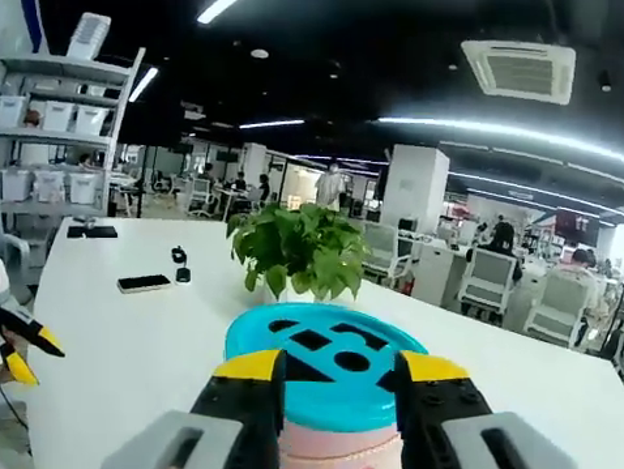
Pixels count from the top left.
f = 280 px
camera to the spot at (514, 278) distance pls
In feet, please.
Around 7.1 ft.

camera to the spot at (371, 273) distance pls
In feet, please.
Around 10.6 ft.

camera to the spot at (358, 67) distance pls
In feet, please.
Around 9.1 ft.

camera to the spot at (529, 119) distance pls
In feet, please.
Around 8.1 ft.

